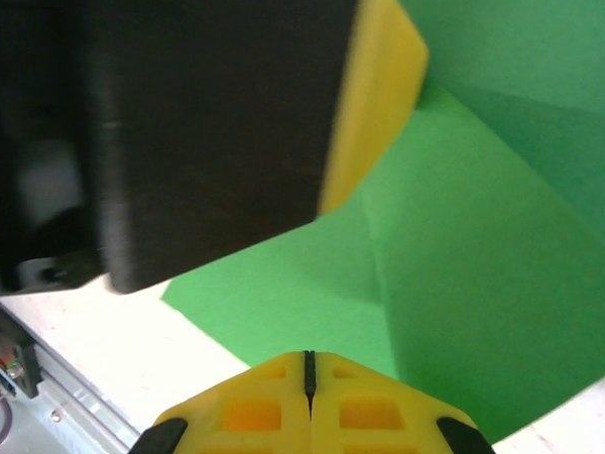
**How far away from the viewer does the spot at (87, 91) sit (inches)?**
1.8 inches, roughly.

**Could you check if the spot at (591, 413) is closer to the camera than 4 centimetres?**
no

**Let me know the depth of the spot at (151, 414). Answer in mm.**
231 millimetres or so.

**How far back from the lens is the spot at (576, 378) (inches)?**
Roughly 2.9 inches from the viewpoint.

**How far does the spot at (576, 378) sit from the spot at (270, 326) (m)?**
0.090 metres

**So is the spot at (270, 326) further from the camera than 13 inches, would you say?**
no

